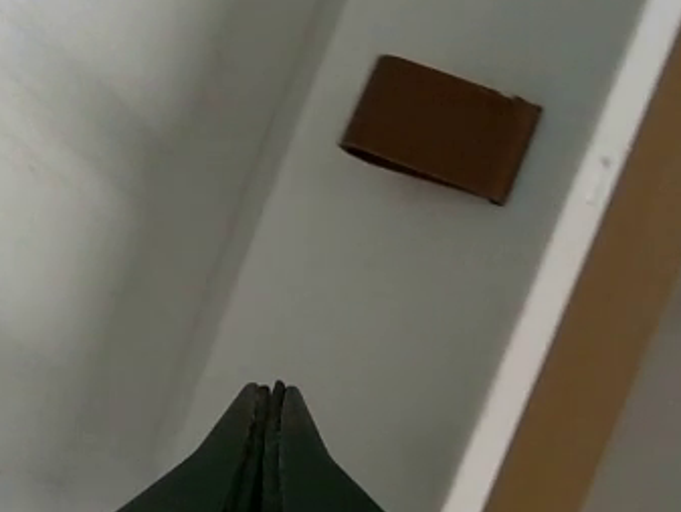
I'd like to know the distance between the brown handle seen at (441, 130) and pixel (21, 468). ~17.9 cm
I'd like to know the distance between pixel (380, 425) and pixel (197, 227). ~13.7 cm
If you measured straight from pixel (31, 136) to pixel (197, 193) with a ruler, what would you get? ~6.2 cm
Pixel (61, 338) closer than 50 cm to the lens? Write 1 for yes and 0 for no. 1
